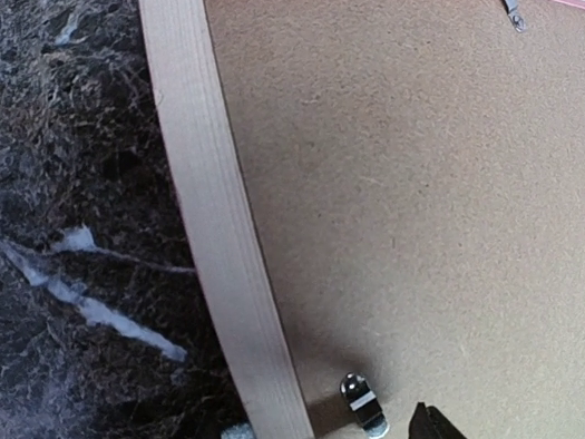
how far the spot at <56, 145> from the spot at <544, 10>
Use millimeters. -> 199
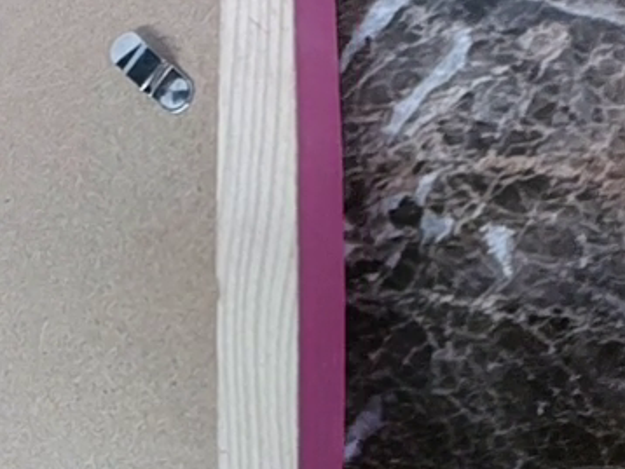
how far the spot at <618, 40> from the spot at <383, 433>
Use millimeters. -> 79
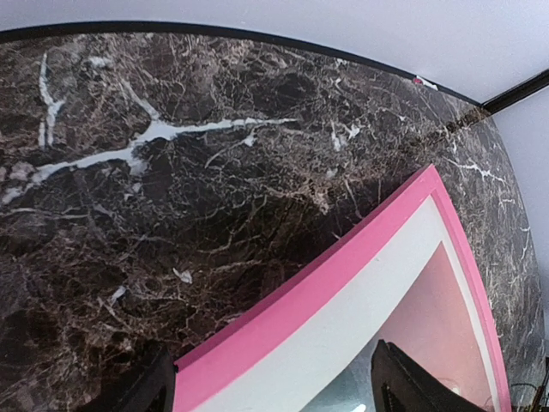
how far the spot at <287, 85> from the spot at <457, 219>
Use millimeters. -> 217
